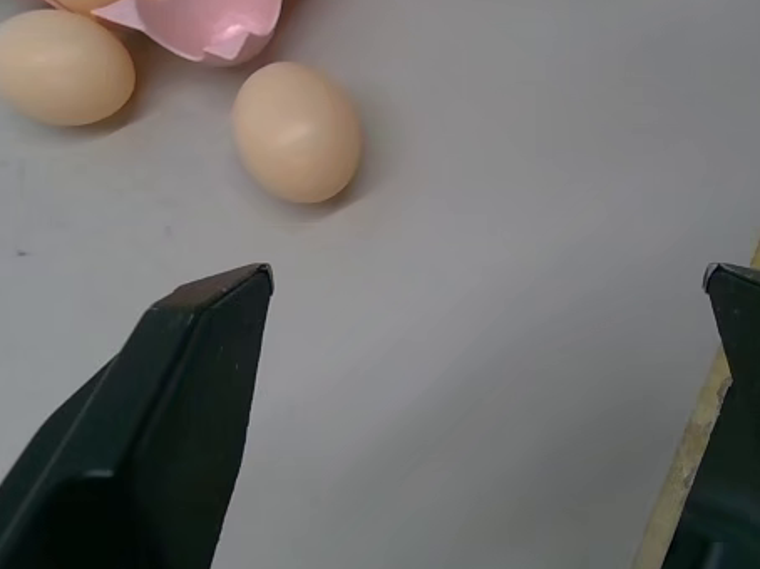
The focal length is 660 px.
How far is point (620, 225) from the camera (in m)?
0.210
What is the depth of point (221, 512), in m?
0.080
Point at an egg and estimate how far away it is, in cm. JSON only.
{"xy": [297, 119], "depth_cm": 19.7}
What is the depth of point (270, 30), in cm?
22.9
